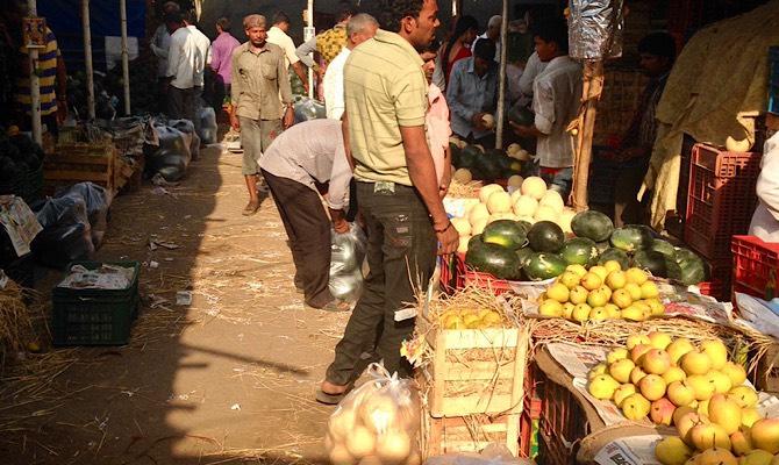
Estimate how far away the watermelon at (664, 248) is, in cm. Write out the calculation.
Opposite edges: (651, 244), (674, 256)
Real span ~ 17.3 cm
Span in pixels = sqrt((674 - 651)**2 + (256 - 244)**2) = 26 px
Focal length ~ 890 px
Depth = focal length * real span / span in pixels = 890 * 17.3 / 26 = 592.2 cm
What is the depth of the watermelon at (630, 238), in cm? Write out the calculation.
Opposite edges: (609, 236), (656, 236)
Real span ~ 31.5 cm
Span in pixels = 656 - 609 = 47 px
Depth = focal length * real span / span in pixels = 890 * 31.5 / 47 = 596.5 cm
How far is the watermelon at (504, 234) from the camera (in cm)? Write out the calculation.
Opposite edges: (483, 230), (527, 241)
Real span ~ 30.6 cm
Span in pixels = sqrt((527 - 483)**2 + (241 - 230)**2) = 45 px
Depth = focal length * real span / span in pixels = 890 * 30.6 / 45 = 605.2 cm
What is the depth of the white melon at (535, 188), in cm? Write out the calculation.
Opposite edges: (520, 188), (547, 188)
Real span ~ 22.0 cm
Span in pixels = 547 - 520 = 27 px
Depth = focal length * real span / span in pixels = 890 * 22.0 / 27 = 725.2 cm
